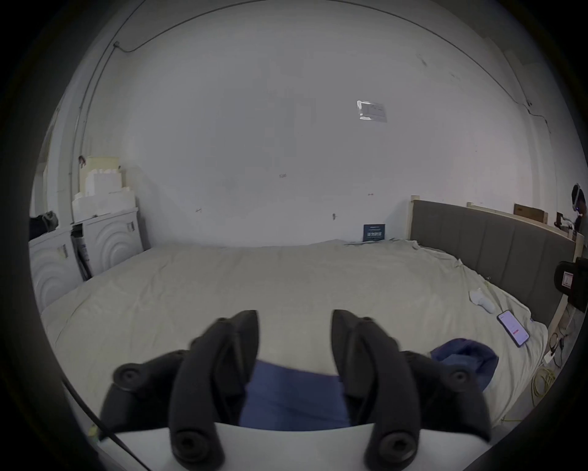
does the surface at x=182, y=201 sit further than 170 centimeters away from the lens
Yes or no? no
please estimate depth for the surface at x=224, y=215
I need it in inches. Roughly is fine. 46 inches
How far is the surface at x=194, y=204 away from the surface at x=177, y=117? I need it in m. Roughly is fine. 0.75 meters
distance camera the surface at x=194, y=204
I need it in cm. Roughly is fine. 114 centimeters
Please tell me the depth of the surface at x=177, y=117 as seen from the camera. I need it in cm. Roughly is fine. 96 centimeters
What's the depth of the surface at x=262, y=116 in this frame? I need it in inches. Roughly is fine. 39 inches
